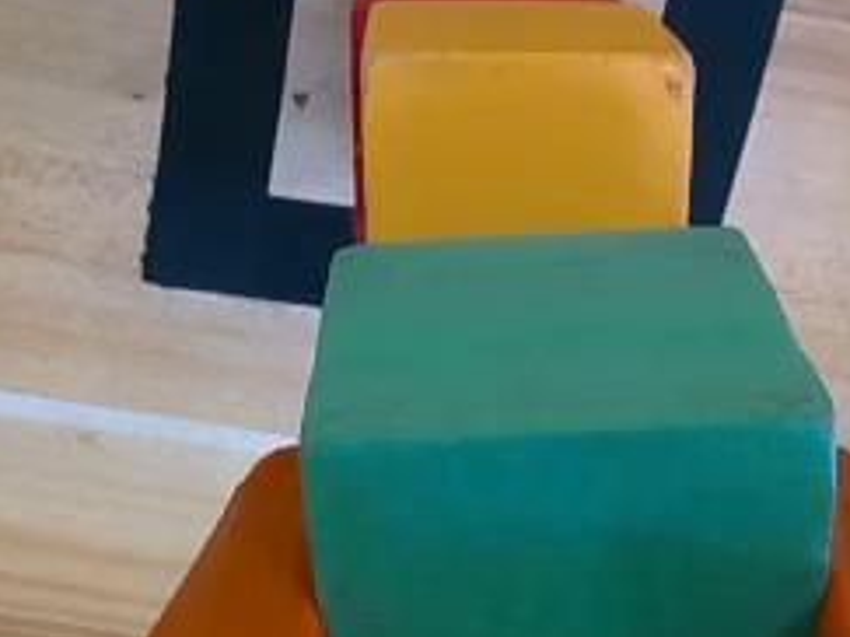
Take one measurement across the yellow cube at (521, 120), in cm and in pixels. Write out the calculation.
Real size ≈ 3.8 cm
Edges: (362, 120), (690, 120)
Size in pixels = 690 - 362 = 328 px
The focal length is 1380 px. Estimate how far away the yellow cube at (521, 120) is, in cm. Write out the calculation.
Distance = focal length * real size / size in pixels = 1380 * 3.8 / 328 = 16.0 cm
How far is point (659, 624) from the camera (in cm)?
11.4
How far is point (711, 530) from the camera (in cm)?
11.0
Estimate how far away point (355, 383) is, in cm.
11.4
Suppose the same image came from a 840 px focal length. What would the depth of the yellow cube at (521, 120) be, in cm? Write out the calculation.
Distance = focal length * real size / size in pixels = 840 * 3.8 / 328 = 9.7 cm
